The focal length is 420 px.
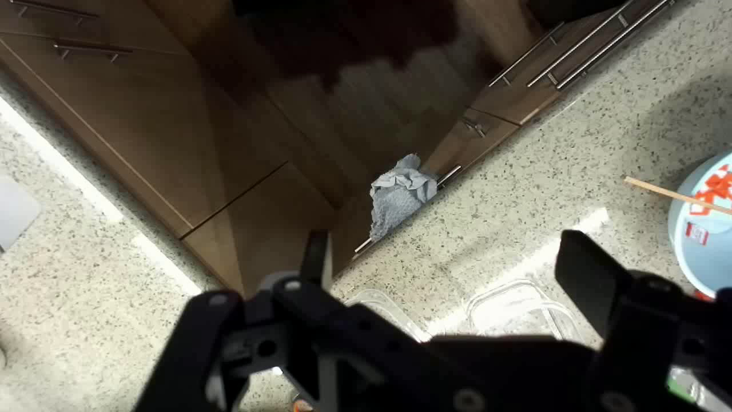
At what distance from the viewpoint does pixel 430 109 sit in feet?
4.184

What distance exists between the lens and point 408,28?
4.015 ft

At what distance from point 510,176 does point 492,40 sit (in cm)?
85.9

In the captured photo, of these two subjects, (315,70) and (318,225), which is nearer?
(318,225)

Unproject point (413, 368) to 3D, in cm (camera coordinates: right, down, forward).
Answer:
(0.8, 3.0, 7.8)

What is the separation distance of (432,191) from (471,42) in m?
0.817

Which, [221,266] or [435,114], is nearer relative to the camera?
[221,266]

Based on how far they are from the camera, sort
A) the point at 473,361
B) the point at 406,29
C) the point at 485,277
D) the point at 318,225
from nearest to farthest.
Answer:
the point at 473,361, the point at 485,277, the point at 318,225, the point at 406,29

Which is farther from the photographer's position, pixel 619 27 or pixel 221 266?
pixel 221 266

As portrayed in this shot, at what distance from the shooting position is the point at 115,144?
2.154 feet

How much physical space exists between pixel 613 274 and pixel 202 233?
65.9 centimetres

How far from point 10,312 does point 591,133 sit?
2.723 feet

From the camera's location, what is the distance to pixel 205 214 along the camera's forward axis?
2.398 ft

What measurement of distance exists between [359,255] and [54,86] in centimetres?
52.1

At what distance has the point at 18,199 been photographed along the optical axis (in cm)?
56.4

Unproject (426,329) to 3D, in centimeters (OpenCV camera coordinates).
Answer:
(7.8, 16.7, 57.1)

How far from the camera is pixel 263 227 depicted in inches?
34.57

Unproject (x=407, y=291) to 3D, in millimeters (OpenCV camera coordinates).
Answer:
(51, 113, 559)

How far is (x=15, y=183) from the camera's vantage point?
1.832 ft

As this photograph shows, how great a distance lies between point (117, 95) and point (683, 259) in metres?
0.889

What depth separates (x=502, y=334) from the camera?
0.564 meters

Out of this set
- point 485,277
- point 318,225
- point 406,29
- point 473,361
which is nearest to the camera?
point 473,361

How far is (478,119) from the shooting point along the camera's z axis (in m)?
0.832
